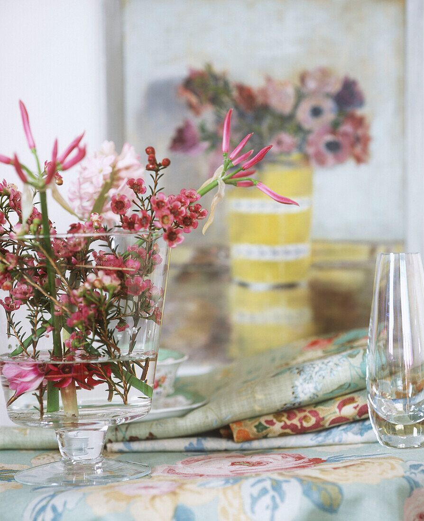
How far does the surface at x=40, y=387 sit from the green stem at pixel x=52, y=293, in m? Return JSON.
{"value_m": 0.063}
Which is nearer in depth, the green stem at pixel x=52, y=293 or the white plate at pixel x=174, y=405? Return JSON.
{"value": "green stem"}
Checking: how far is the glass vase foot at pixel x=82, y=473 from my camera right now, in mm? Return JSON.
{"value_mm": 531}
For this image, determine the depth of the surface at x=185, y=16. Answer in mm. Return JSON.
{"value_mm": 938}
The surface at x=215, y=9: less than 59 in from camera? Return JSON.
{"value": true}
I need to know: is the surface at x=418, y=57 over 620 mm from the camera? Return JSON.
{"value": true}
